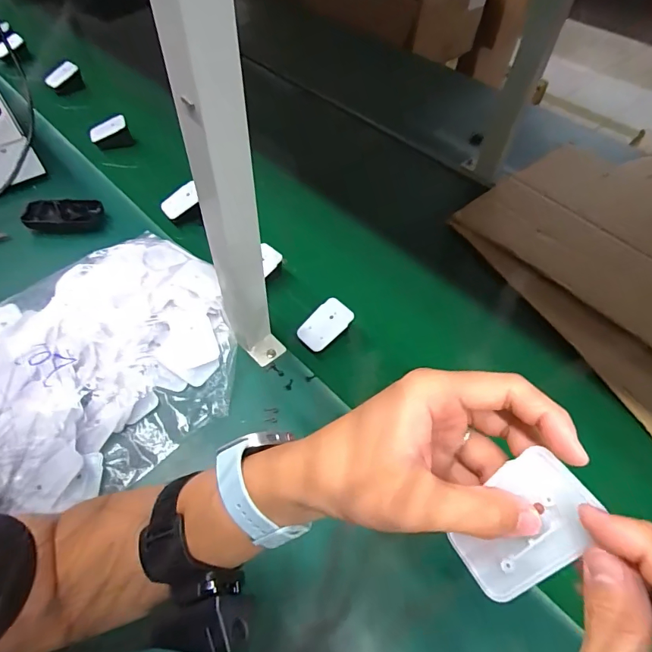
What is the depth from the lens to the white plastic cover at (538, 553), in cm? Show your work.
Edges: (475, 581), (578, 478)
True size across the view ≈ 6.8 cm
Size in the image = √((578 − 475)² + (581 − 478)²) = 146 px
Focal length ≈ 420 px
Depth = focal length × true size / size in the image = 420 × 6.8 / 146 = 19.6 cm
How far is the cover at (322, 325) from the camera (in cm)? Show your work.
Edges: (345, 305), (305, 345)
True size across the view ≈ 7.1 cm
Size in the image = √((345 − 305)² + (345 − 305)²) = 57 px
Depth = focal length × true size / size in the image = 420 × 7.1 / 57 = 52.3 cm
